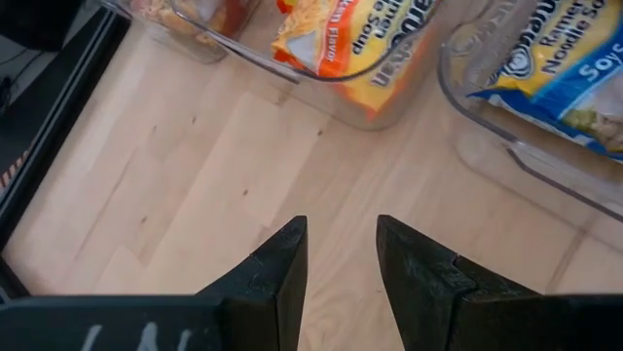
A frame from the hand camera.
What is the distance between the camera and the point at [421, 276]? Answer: It's 72 millimeters away.
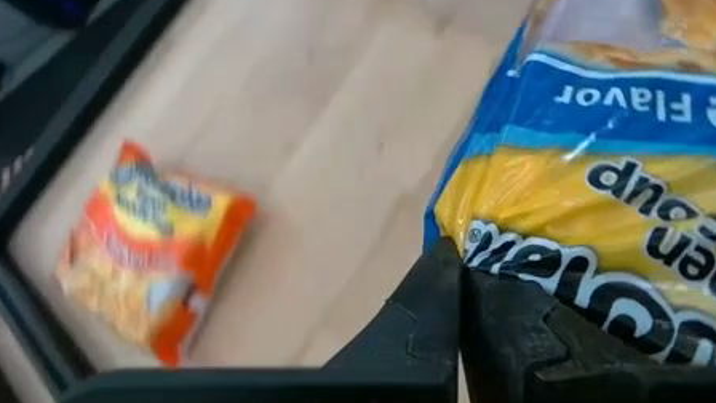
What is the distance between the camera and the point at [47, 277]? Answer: It's 427 millimeters away.
